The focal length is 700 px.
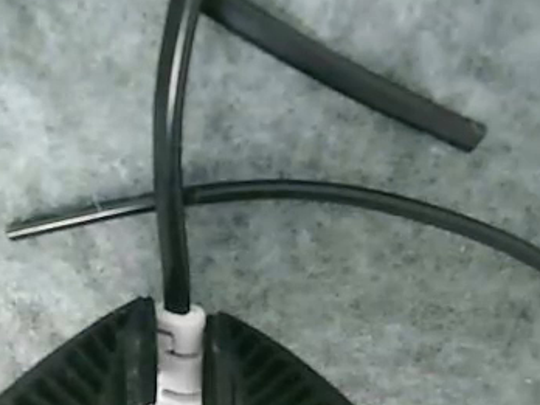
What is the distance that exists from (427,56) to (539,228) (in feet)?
0.121

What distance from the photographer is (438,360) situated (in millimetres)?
132

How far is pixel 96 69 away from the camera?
0.111 m

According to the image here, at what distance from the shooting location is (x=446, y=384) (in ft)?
0.437

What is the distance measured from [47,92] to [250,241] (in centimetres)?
4.2

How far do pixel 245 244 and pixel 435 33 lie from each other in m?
0.047

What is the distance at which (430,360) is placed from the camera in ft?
0.431

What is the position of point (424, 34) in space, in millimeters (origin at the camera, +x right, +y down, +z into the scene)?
(24, -27, 114)

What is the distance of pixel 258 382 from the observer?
0.332ft

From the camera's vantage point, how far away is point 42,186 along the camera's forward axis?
0.382ft

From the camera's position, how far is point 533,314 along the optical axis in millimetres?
130

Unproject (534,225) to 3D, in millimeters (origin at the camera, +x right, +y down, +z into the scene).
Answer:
(46, 4, 125)

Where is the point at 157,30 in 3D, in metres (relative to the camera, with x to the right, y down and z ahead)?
(-0.018, -0.027, 0.110)

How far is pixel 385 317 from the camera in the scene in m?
0.128

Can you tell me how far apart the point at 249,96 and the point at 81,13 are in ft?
0.097

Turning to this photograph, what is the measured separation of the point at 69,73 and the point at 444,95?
6.1 cm

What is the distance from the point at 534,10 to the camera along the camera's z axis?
0.373ft

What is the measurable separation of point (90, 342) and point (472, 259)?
67 millimetres
